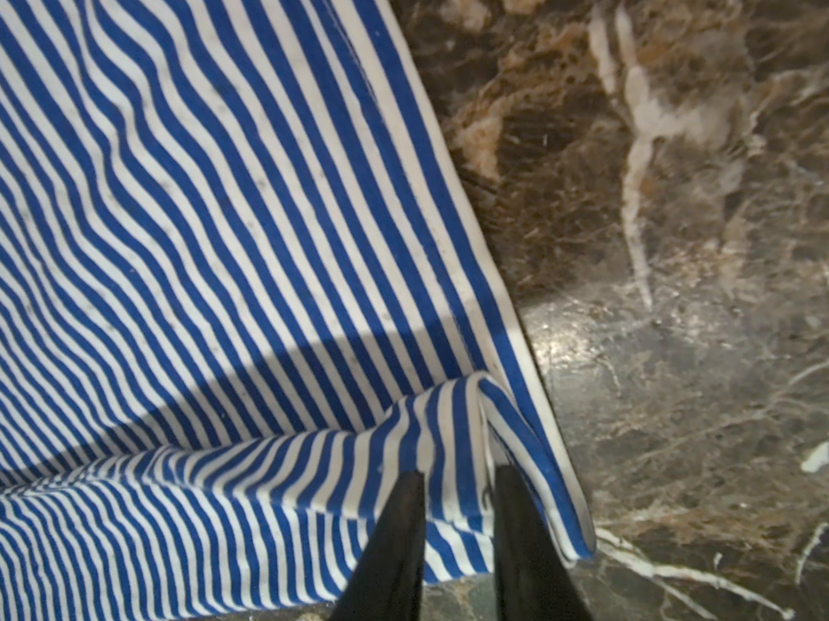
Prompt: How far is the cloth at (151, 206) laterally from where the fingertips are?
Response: To be in line with the cloth at (151, 206), the fingertips should slide 9.3 centimetres left.

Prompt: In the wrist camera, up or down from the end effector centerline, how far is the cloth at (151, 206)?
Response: To line the gripper up with the cloth at (151, 206) in its own frame, it must move 4.3 centimetres up.

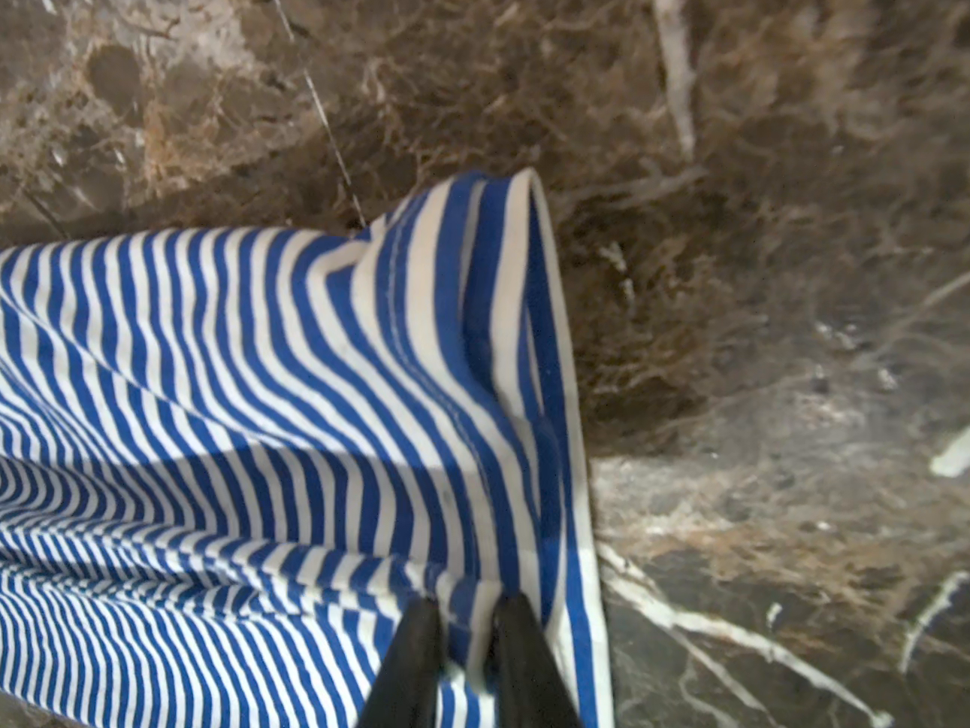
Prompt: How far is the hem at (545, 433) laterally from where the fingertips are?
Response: To be in line with the hem at (545, 433), the fingertips should slide 1.6 centimetres right.

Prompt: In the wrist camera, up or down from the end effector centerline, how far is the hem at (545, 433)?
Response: To line the gripper up with the hem at (545, 433) in its own frame, it must move 2.3 centimetres up.

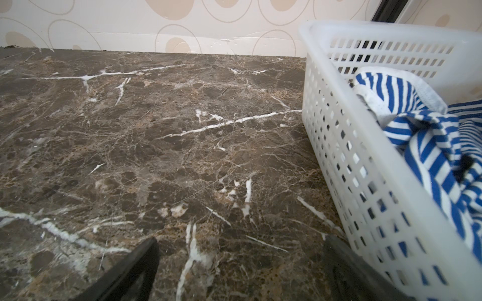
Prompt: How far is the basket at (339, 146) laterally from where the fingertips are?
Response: To be in line with the basket at (339, 146), the fingertips should slide 8.2 centimetres right.

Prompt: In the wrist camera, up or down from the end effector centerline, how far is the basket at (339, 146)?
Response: To line the gripper up with the basket at (339, 146) in its own frame, it must move 2.7 centimetres up.

